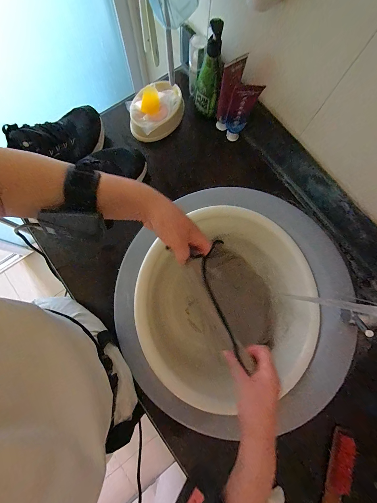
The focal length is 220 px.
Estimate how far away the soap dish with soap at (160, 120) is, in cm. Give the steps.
Edges: (156, 81), (156, 141)
True span ≈ 14.0 cm
Apparent span = 141 − 81 = 60 px
Depth = focal length × true span / apparent span = 220 × 14.0 / 60 = 51.3 cm
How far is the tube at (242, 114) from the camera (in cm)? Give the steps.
Edges: (257, 85), (228, 140)
True span ≈ 13.0 cm
Apparent span = √((257 − 228)² + (140 − 85)²) = 62 px
Depth = focal length × true span / apparent span = 220 × 13.0 / 62 = 46.1 cm
